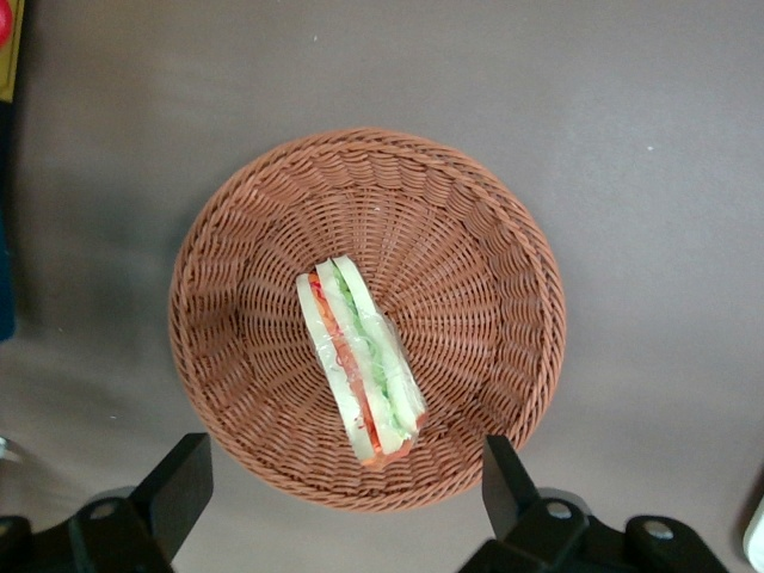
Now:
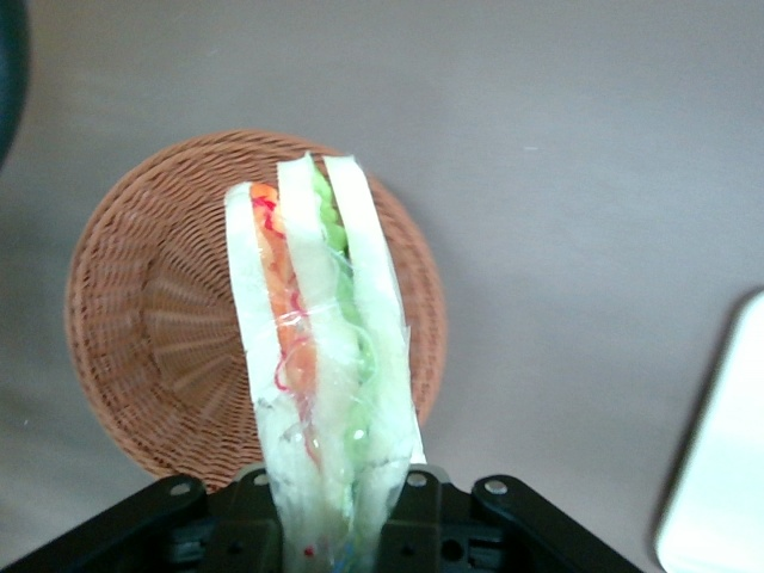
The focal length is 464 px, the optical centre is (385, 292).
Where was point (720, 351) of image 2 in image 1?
out of view
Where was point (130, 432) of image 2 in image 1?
[234, 433]
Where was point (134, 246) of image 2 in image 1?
[235, 244]
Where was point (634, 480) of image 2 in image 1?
[725, 480]
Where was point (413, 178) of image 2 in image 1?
[526, 177]
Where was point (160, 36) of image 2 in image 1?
[260, 17]
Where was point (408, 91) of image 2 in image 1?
[528, 84]
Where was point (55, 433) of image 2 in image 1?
[142, 427]
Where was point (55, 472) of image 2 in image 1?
[142, 464]
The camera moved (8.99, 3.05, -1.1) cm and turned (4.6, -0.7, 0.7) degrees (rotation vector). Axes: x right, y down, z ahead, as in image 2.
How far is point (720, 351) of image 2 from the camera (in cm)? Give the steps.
Same point in image 1: out of view, so can't triangulate
Estimated depth: about 37.4 cm
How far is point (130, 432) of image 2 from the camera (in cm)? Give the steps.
Same point in image 1: (234, 433)
Lens distortion: small
Corrected for the turn = (234, 433) rotated by (-4.6, 0.7, -0.7) degrees = (238, 476)
Shift in x = 238 - 130 = 108 px
Pixels from centre = 238 - 385 = -147 px
Depth = (focal length * move right - pixels from centre * move ahead) / shift = (464 * 8.99 - (-147) * (-1.1)) / 108 = (4171.36 - 161.7) / 108 = 4009.66 / 108 = 37.1 cm
